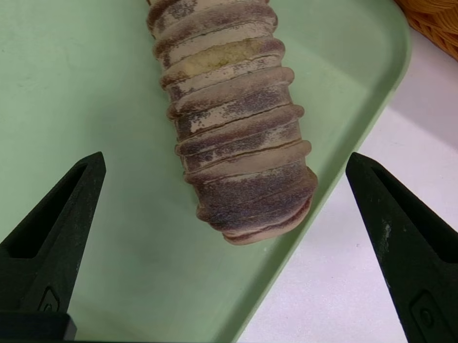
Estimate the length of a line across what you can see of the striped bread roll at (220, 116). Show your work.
True span ~ 6.0 cm
Edge pixels: (175, 127), (291, 100)
Apparent span = sqrt((291 - 175)**2 + (127 - 100)**2) = 119 px
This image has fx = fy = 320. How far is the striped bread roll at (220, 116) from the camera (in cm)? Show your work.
Distance = focal length * true span / apparent span = 320 * 6.0 / 119 = 16.1 cm
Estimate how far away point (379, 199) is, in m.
0.094
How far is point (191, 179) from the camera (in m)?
0.163
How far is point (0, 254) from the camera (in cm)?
7.2
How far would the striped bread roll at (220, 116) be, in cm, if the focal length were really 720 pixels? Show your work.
Distance = focal length * true span / apparent span = 720 * 6.0 / 119 = 36.3 cm
